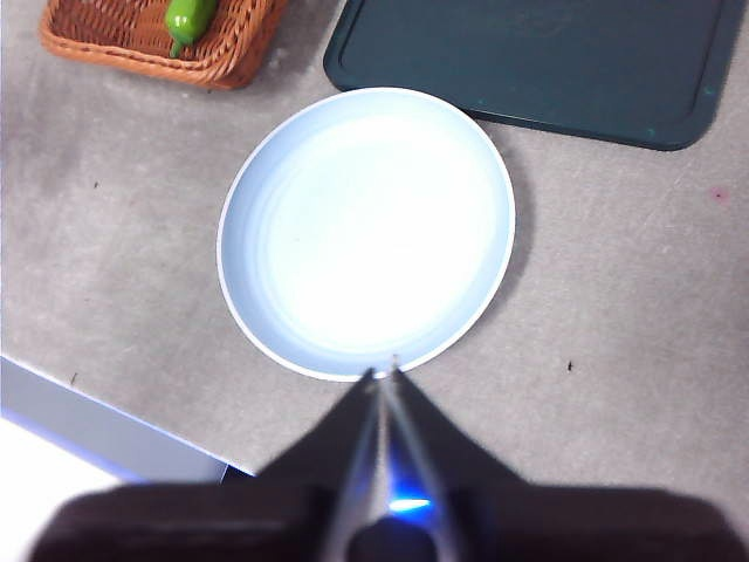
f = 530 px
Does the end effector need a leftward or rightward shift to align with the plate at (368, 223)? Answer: Left
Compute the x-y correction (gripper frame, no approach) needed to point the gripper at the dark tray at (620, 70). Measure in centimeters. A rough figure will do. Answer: Right 15 cm and up 7 cm
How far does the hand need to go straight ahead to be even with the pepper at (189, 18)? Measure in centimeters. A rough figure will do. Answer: 35 cm
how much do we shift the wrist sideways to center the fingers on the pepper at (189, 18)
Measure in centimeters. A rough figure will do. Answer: Left 15 cm
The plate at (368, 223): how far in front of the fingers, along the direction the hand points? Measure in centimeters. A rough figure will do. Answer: 25 cm
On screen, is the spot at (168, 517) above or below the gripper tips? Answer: Below
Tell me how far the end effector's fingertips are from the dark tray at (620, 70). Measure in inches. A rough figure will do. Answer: 12 in
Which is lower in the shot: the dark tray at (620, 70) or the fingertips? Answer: The fingertips
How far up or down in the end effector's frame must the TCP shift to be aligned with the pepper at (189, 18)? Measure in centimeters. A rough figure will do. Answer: Up 11 cm
